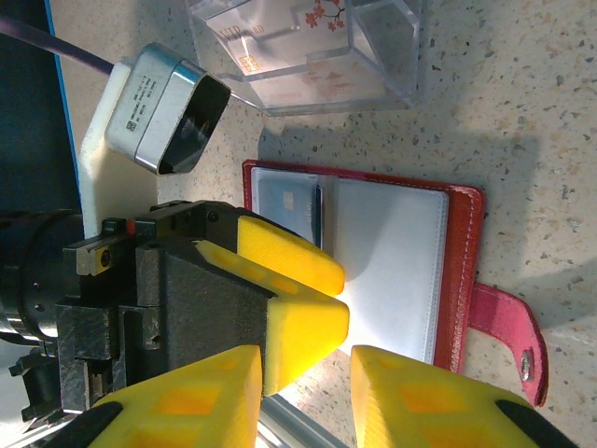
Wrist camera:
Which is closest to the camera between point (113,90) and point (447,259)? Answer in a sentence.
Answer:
The closer one is point (113,90).
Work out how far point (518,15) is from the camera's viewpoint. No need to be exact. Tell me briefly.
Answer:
Approximately 13 cm.
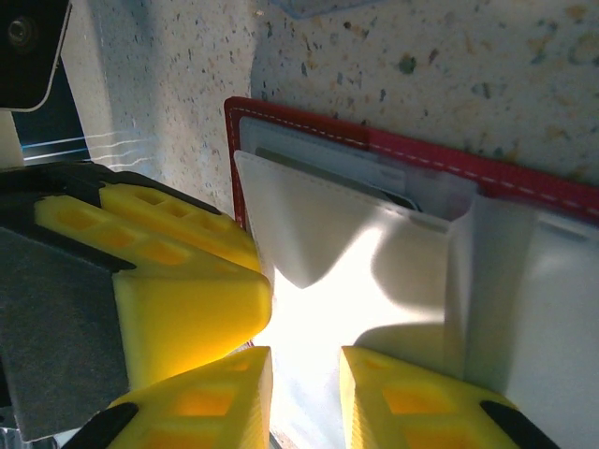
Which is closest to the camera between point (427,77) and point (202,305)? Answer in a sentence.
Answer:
The closer one is point (427,77).
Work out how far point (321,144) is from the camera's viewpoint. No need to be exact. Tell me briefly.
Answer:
Approximately 8 cm.
